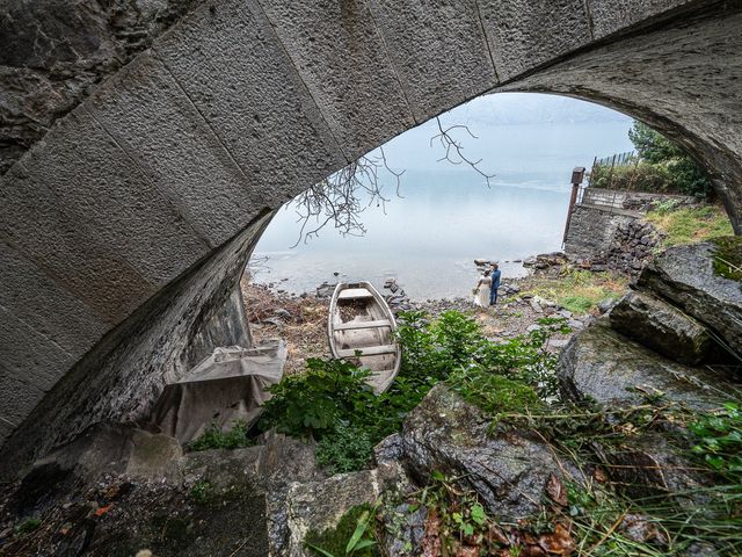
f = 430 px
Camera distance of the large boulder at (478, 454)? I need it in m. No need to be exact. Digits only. 2.7
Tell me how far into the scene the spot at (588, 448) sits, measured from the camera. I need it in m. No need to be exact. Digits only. 2.8
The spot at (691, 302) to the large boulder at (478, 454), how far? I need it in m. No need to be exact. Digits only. 2.4
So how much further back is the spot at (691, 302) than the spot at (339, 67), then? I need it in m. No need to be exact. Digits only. 0.9
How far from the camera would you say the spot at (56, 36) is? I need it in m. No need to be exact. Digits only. 2.7
